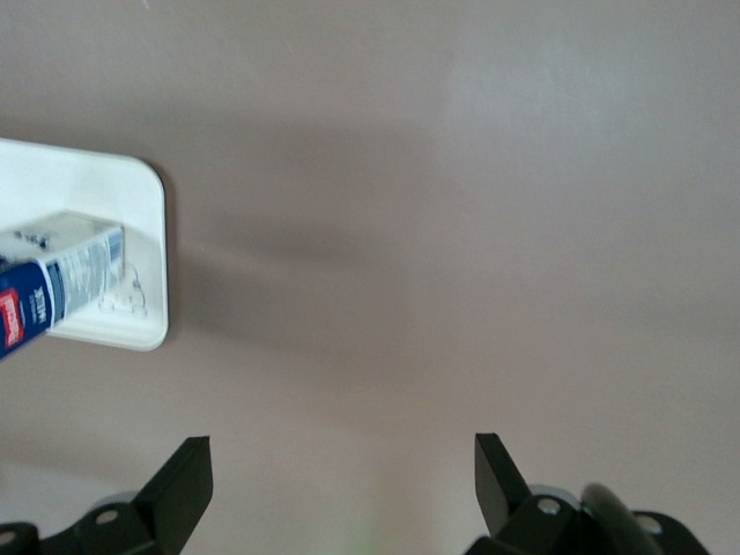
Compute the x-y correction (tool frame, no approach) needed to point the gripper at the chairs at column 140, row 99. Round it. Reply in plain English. I can't find the chairs in this picture.
